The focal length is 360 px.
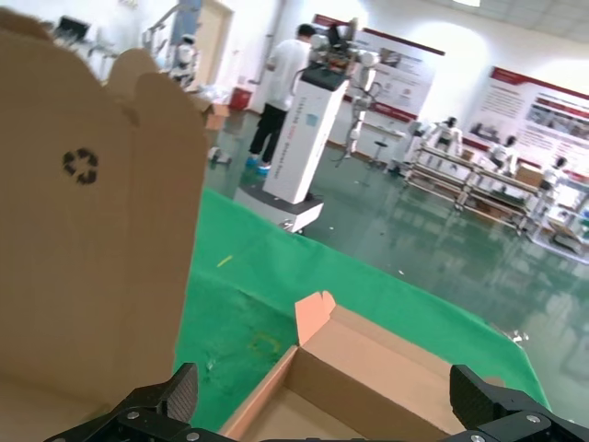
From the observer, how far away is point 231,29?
6.878 m

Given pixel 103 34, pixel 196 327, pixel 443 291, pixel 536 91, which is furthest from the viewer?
pixel 536 91

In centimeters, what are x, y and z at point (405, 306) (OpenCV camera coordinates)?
(21.0, 16.0, 69.4)

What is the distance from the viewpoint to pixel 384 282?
75.5cm

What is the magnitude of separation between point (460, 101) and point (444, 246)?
340.7 cm

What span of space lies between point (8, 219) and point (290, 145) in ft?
7.546

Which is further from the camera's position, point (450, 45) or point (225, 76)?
point (225, 76)

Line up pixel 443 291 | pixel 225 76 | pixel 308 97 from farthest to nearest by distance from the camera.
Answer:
pixel 225 76 > pixel 443 291 > pixel 308 97

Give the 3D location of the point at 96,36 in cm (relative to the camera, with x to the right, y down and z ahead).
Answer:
(-269.7, -251.5, 480.0)

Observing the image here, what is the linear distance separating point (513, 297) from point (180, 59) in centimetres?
529.6

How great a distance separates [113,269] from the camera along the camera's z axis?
0.834 ft

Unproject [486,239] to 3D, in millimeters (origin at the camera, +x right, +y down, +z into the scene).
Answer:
(2582, 228, 4875)

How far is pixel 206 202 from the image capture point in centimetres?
82.2

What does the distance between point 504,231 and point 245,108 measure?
5362 millimetres

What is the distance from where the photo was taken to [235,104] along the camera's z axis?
7.402 m

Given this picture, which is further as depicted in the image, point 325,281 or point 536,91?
point 536,91

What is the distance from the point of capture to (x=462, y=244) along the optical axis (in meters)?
4.351

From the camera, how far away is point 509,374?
0.599m

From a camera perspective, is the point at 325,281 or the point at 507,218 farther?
the point at 507,218

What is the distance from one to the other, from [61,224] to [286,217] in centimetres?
212.6

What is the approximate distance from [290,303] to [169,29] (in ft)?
20.957

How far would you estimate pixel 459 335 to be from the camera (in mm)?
661

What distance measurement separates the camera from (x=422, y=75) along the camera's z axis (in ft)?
20.809
